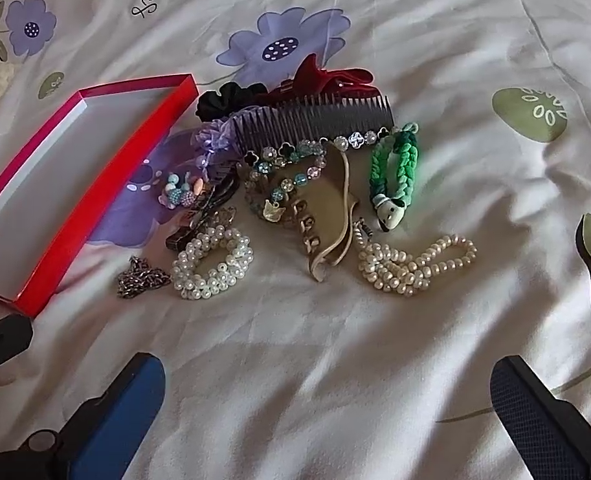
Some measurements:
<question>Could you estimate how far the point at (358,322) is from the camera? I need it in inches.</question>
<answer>7.8 in.</answer>
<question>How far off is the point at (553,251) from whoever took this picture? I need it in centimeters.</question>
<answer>18.6 cm.</answer>
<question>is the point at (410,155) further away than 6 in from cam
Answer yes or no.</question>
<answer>Yes.</answer>
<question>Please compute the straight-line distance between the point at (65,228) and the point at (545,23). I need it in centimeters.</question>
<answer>53.7 cm.</answer>
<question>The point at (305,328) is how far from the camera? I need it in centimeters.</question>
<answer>20.1 cm.</answer>
